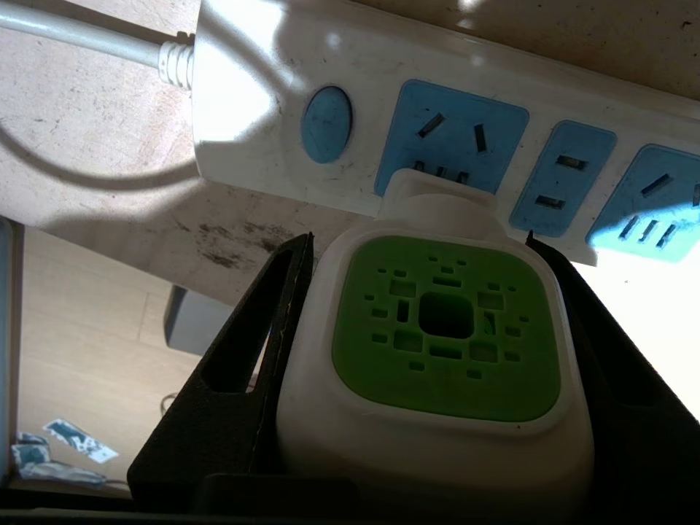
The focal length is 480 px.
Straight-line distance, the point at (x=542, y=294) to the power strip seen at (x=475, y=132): 5.5 cm.
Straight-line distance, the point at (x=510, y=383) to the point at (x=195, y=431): 5.4 cm.
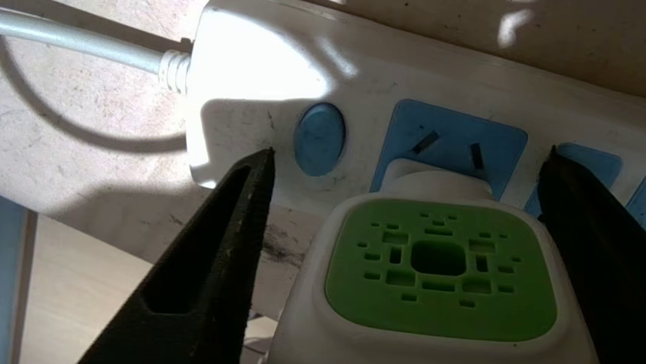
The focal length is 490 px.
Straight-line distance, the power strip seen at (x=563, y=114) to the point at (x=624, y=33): 3.4 cm.
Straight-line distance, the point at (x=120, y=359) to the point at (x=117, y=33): 11.5 cm.
